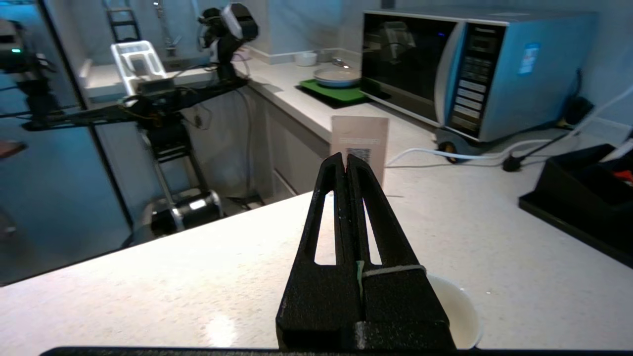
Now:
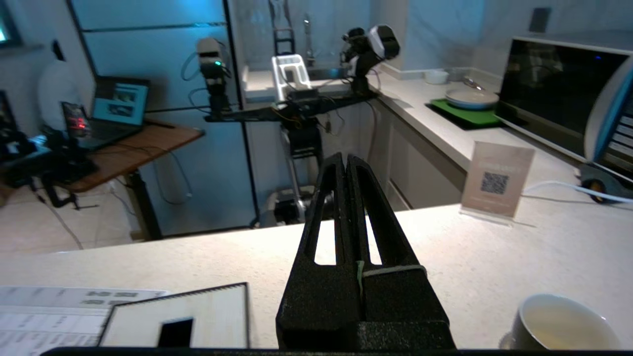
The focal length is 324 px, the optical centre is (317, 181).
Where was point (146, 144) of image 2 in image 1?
out of view
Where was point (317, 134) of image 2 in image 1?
[183, 131]
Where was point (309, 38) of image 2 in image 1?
[165, 24]
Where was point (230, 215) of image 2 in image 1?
[99, 239]
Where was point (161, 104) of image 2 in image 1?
out of view
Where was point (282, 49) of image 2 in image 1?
[123, 35]
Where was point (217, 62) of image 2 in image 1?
[15, 50]
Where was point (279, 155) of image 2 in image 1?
[146, 161]
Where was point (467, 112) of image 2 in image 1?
[336, 91]
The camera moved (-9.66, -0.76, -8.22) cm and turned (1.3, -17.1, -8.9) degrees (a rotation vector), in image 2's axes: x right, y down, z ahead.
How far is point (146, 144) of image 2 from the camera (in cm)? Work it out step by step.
Same point in image 1: out of view, so can't triangulate
Depth by eye ≈ 119.1 cm
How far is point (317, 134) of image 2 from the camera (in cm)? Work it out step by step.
Same point in image 1: (183, 131)
Lens distortion: small
Without the rotation = (183, 131) rotated by (-1.3, 17.1, 8.9) degrees = (294, 130)
Disparity in x = 294 - 317 = -23 px
Pixels from centre = 294 - 317 = -23 px
Depth = (focal length × move right - pixels from centre × move ahead) / disparity = (324 × (-9.66) - (-23) × (-8.22)) / (-23) = (-3129.84 - 189.06) / (-23) = -3318.9 / (-23) = 144.3 cm
